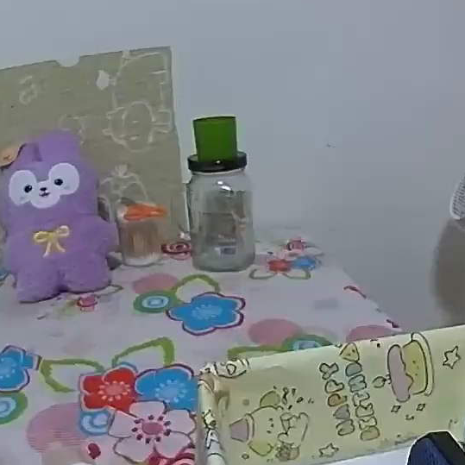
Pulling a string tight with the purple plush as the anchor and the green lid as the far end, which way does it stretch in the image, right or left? right
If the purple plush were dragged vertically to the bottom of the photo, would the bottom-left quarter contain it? yes
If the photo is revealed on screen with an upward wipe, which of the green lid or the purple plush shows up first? the purple plush
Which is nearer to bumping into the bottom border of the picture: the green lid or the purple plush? the purple plush
